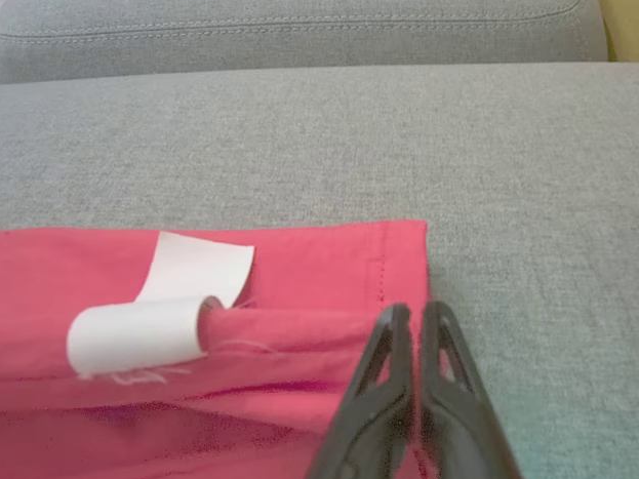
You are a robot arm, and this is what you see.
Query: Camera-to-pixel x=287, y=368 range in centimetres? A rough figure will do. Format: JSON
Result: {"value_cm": 11}
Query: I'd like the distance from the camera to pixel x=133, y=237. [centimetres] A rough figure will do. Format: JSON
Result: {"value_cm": 16}
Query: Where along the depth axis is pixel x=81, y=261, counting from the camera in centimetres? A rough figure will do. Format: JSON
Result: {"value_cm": 16}
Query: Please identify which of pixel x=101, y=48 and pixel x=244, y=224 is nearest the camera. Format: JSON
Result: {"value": "pixel x=244, y=224"}
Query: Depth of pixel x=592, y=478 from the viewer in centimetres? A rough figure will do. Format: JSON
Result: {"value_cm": 11}
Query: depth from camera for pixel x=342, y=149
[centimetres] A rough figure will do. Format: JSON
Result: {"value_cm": 22}
